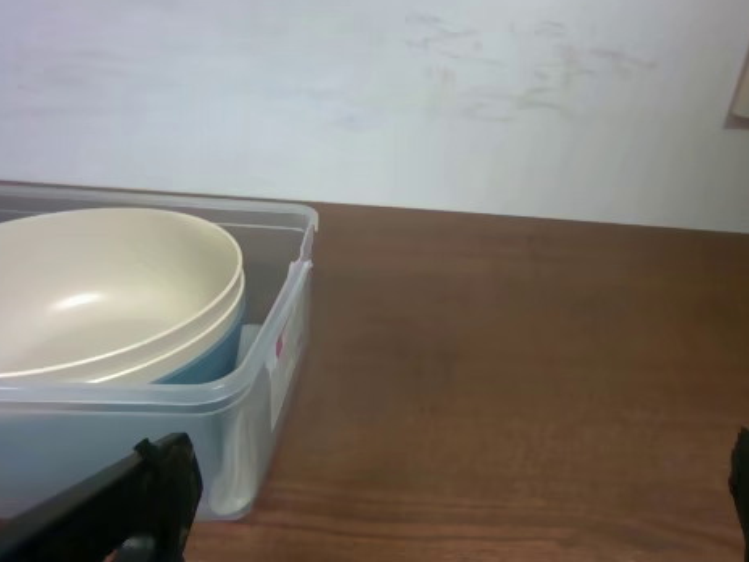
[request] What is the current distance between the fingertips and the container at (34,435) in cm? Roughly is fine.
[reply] From the end effector fingertips to the container at (34,435) it is 21 cm.
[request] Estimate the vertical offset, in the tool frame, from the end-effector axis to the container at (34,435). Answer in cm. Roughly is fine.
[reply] In the gripper's own frame, the vertical correction needed to align with the container at (34,435) is 8 cm down.
